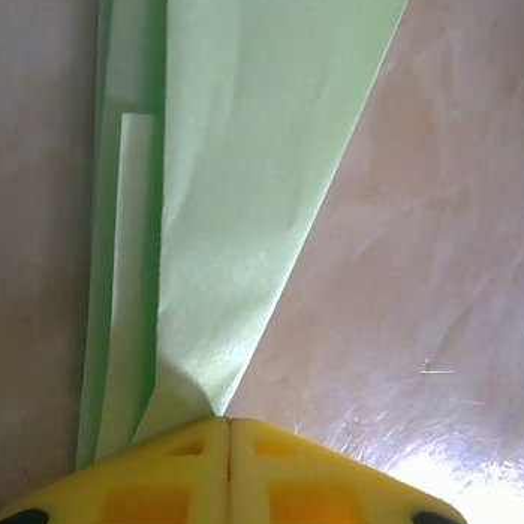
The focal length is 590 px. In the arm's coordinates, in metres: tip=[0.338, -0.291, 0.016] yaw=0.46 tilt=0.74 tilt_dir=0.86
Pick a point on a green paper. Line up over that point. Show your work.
Green paper: pixel (261, 32)
Spot straight below the gripper: (220, 444)
Error right in the image ≈ 0.005 m
Error up in the image ≈ 0.064 m
Image right, in the arm's axes = (cos(yaw), sin(yaw)) = (cos(0.46), sin(0.46)) = (0.896, 0.444)
Image up, in the arm's axes = (-sin(yaw), cos(yaw)) = (-0.444, 0.896)
Move = error right · image right + error up · image up = 0.005 · (0.896, 0.444) + 0.064 · (-0.444, 0.896) = (-0.024, 0.060) m
Target = tip + move = (0.338, -0.291) + (-0.024, 0.060) = (0.314, -0.231) m
Length of the move = √((-0.024)² + 0.060²) = 0.065 m
Already lined up (within 0.02 m)? 0.065 ≥ 0.02, so no
